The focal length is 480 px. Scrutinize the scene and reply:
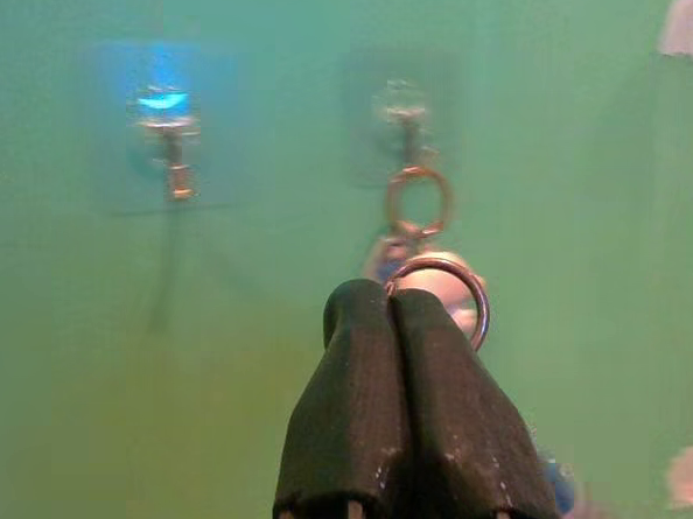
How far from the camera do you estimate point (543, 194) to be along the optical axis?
23.5cm

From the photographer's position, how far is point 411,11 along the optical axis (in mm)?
198

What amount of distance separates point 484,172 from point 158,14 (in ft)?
0.489

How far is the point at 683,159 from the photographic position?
0.264m

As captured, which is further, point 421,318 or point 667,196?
point 667,196

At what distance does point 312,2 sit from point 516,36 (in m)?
0.097

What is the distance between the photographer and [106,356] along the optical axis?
0.605 ft

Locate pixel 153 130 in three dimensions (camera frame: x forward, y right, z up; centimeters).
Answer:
(17.4, -7.1, 4.7)

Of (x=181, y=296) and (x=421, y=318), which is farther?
(x=181, y=296)

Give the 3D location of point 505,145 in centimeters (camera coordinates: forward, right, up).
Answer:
(22.3, 7.5, 5.4)

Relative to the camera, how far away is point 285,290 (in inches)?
7.91

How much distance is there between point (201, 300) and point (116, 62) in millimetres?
92

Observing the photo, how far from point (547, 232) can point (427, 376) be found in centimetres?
19.9

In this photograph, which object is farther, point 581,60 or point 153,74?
point 581,60

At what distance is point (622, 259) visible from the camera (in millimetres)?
261

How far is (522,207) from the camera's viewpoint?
0.232m

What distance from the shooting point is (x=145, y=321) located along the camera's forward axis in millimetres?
186

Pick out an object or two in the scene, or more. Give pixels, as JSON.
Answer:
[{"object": "key ring", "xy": [443, 294]}, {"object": "top ring", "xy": [418, 200]}]
